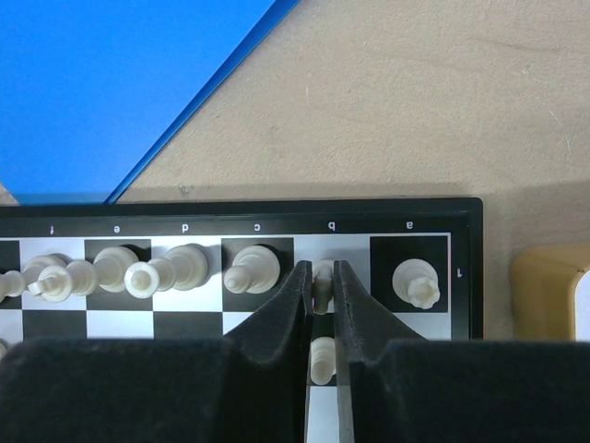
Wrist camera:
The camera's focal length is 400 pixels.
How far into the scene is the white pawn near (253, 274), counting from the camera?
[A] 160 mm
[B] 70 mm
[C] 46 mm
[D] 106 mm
A
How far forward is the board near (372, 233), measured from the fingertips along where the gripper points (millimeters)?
20 mm
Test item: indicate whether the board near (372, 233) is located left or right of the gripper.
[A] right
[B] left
A
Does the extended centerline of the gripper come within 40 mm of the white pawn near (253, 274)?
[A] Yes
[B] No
A
